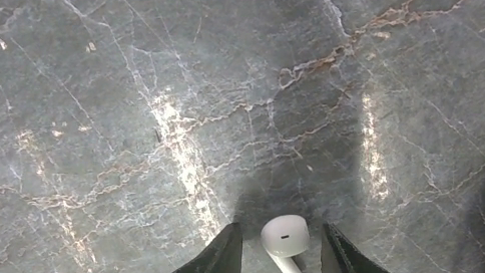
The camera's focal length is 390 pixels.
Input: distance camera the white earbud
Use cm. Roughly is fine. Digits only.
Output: 15
